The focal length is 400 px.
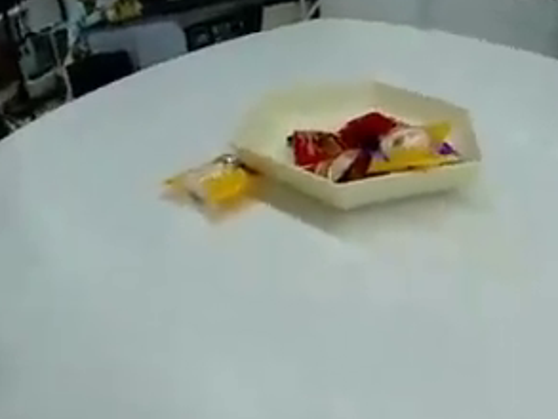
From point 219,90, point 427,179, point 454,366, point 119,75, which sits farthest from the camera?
point 119,75

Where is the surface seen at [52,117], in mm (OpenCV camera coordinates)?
(-387, -170, 603)

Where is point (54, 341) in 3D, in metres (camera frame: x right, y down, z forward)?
(-0.136, 0.075, 0.205)

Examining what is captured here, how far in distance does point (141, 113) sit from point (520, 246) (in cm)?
48.1

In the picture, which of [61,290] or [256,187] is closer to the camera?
[61,290]

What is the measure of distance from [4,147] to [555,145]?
0.75 metres

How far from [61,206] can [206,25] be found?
2146 millimetres

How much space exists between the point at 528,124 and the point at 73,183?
1.672 feet

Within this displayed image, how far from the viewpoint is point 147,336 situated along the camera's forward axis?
20.5 centimetres

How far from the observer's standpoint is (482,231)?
0.829ft

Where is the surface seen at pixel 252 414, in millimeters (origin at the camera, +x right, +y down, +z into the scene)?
(-12, 91, 162)

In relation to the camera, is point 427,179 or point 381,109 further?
point 381,109

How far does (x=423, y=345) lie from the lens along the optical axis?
183 mm

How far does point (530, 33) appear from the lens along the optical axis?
198.3 centimetres

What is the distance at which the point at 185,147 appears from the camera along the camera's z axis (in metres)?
0.41

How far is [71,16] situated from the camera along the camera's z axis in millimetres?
4257

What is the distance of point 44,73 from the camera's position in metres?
3.87

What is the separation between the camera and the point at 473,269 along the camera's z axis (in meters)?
0.22

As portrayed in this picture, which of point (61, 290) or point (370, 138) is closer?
point (61, 290)

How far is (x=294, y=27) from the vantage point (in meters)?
1.00

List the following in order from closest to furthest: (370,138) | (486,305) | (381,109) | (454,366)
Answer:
(454,366)
(486,305)
(370,138)
(381,109)

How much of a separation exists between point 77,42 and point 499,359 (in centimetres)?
338.0

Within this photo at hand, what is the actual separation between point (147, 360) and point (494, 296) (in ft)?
0.64
